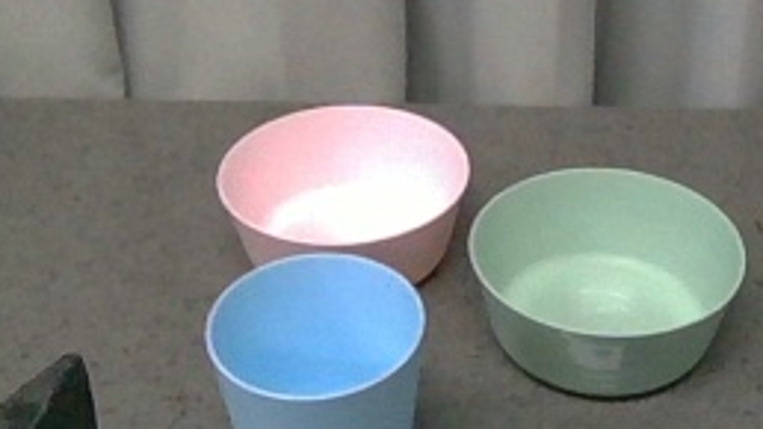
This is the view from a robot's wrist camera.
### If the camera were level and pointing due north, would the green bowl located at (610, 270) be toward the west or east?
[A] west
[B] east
B

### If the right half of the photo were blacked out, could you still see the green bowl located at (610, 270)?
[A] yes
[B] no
B

